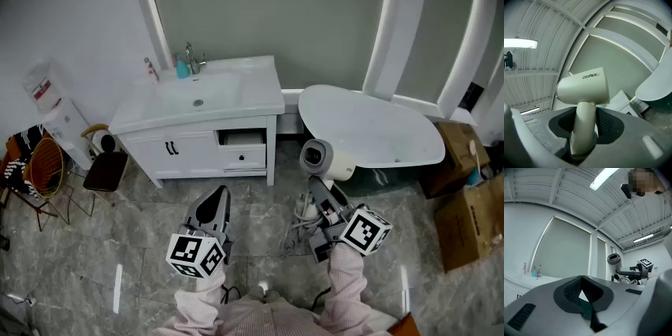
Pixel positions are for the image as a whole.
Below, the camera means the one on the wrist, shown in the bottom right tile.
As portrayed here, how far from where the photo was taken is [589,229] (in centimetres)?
185.9

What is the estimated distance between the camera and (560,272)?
3.404ft

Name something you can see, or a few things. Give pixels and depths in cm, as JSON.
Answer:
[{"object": "hair dryer", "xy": [614, 260], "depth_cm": 21.7}]

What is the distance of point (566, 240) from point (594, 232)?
1.233 meters

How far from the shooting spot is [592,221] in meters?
1.748

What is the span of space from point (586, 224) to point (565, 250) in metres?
1.277

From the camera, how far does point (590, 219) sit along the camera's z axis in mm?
1695

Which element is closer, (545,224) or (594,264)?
(545,224)

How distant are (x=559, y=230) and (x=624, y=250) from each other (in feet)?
13.994

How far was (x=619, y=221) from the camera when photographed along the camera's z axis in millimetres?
1669

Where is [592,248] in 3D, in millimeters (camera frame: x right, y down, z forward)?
(157, -109, 1745)

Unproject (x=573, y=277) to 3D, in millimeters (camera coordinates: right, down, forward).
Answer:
(-28, 53, 92)

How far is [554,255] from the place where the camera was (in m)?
1.048

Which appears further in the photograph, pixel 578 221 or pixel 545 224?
pixel 578 221

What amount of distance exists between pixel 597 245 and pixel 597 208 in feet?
4.651

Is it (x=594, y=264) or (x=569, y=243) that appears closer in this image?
(x=569, y=243)

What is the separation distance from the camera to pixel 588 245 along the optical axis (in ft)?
5.939

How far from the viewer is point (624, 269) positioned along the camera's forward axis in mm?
189
